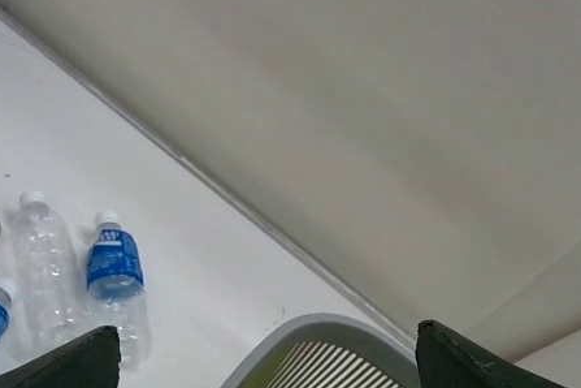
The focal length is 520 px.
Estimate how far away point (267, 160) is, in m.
0.869
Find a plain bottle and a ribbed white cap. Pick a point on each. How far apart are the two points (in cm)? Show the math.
Plain bottle: at (42, 244), depth ≈ 63.8 cm
Ribbed white cap: at (33, 195), depth ≈ 64.0 cm
Gap across the image ≈ 6.2 cm
Depth gap = 64.0 − 63.8 = 0.2 cm
Straight-line distance = √(gap across the image² + depth gap²) = √(6.2² + 0.2²) = 6.2 cm
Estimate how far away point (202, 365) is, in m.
0.649
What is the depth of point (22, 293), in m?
0.588
